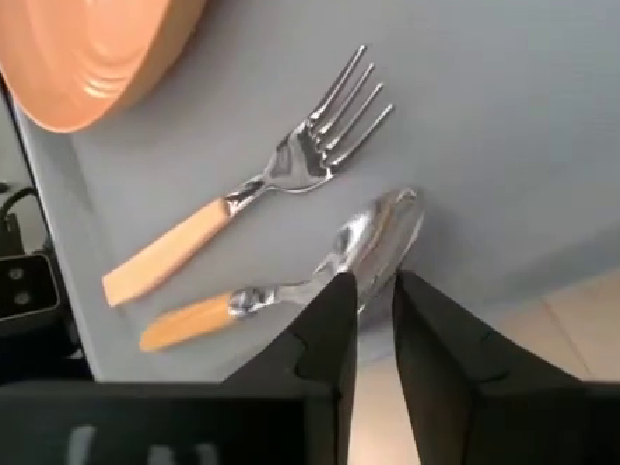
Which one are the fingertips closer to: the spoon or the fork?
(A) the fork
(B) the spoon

(B)

